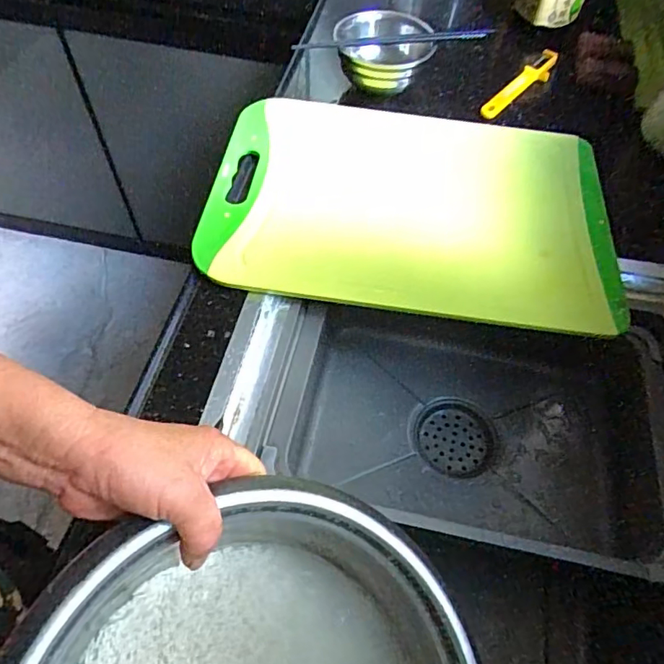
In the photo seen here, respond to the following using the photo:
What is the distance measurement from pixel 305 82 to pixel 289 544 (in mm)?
590

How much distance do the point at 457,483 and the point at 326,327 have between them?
8.58 inches

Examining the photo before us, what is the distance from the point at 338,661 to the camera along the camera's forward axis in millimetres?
331

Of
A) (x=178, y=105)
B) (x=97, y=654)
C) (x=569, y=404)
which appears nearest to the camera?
(x=97, y=654)

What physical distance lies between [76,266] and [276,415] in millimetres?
1365

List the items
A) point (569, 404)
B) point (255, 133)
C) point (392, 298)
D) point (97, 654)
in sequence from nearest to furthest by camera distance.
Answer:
point (97, 654)
point (392, 298)
point (569, 404)
point (255, 133)

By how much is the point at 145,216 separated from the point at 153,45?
587 millimetres

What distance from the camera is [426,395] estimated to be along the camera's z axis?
22.84 inches

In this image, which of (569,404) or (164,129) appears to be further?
(164,129)

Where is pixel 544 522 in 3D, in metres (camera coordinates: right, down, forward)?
(0.202, 0.181, 0.496)

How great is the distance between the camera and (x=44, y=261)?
1633 mm

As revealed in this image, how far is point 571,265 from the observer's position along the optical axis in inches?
21.08

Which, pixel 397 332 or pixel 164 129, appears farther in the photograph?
pixel 164 129

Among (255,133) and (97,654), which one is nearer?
(97,654)

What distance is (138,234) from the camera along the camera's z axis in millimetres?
1601

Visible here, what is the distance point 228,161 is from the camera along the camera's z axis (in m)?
0.59

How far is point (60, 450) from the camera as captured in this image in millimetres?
251

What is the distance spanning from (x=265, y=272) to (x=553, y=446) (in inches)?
13.63

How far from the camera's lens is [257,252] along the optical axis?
0.53 m

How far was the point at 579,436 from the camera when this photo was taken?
1.763 feet

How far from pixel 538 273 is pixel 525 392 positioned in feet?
0.44

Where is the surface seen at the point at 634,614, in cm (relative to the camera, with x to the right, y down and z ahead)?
(23.3, 21.8, 40.3)

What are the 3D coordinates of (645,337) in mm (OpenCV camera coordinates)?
(322, 6, 535)
